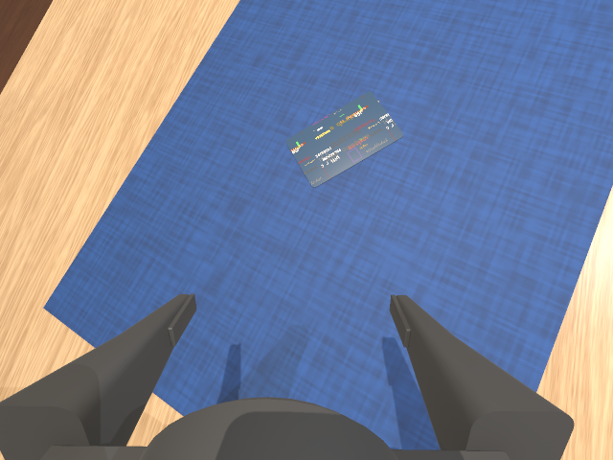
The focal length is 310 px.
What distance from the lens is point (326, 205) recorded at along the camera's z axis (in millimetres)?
251

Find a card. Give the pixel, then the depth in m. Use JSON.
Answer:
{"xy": [343, 139], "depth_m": 0.262}

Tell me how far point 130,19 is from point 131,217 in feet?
0.817

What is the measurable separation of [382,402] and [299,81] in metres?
0.272

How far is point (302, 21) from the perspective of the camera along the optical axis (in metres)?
0.306

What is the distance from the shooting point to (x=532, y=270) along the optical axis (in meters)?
0.210

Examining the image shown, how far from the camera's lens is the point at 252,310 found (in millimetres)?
240

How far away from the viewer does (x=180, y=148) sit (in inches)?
11.60

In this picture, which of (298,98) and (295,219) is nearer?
(295,219)

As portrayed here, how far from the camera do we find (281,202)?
10.21 inches

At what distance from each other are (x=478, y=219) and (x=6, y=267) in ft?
1.398

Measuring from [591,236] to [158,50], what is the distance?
427 mm

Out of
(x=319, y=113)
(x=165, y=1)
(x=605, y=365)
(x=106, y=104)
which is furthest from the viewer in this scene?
(x=165, y=1)

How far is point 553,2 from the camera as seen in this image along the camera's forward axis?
259mm

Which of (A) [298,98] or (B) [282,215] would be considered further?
(A) [298,98]

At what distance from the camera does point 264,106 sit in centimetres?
28.8

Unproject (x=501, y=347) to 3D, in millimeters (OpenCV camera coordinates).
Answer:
(127, 76, 202)

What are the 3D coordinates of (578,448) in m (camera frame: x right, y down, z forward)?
(0.161, 0.129, 0.183)
